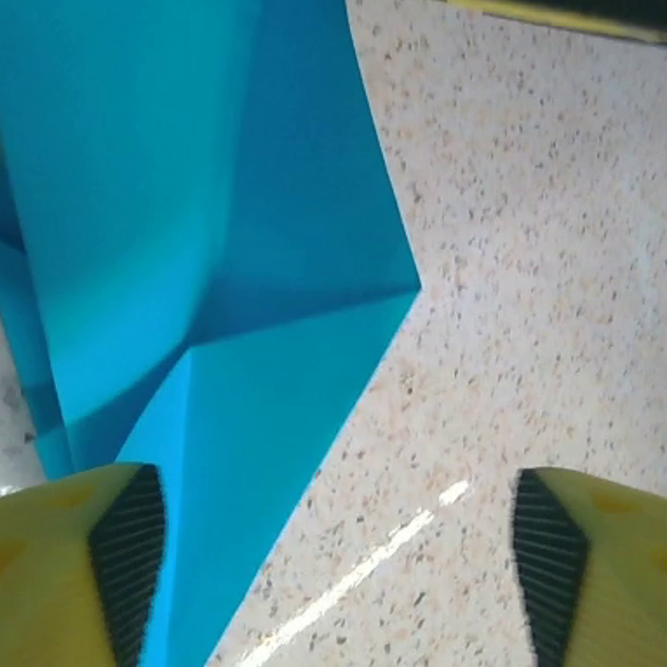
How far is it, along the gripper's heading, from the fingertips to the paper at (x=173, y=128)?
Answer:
75 millimeters
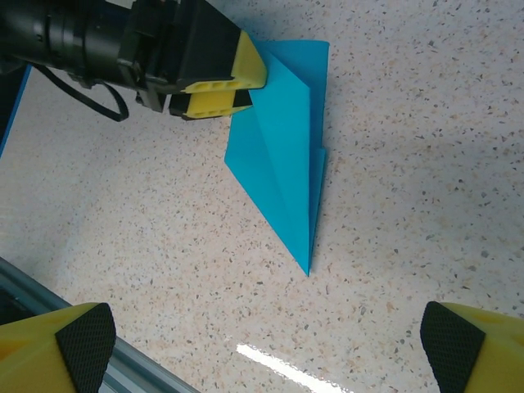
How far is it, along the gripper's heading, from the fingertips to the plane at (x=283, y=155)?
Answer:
164 millimeters
